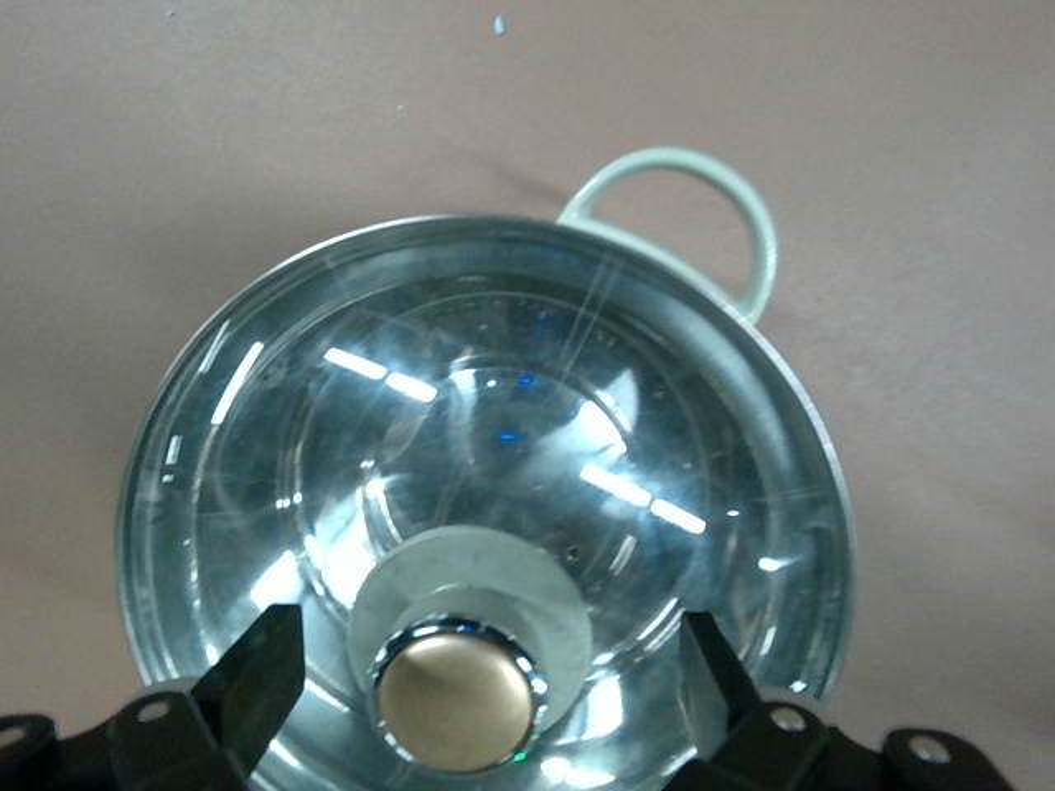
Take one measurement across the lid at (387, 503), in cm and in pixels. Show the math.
Real size ≈ 22.8 cm
Edges: (122, 503), (846, 503)
Size in the image = 846 - 122 = 724 px
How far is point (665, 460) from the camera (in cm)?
28.3
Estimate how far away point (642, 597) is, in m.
0.287
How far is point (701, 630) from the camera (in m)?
0.138
